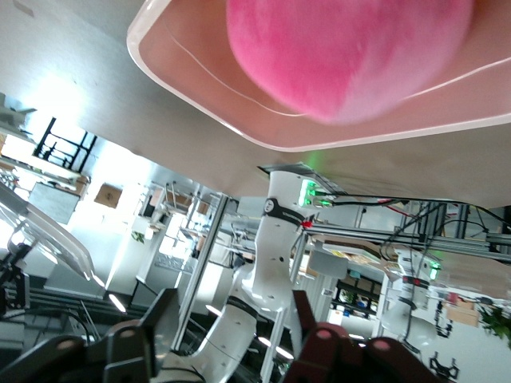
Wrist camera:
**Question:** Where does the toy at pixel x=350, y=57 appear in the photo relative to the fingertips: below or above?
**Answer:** above

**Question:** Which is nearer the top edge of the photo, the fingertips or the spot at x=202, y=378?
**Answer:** the fingertips

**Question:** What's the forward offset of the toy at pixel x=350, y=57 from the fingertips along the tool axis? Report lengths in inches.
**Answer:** 5.5

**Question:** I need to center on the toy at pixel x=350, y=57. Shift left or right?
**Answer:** right

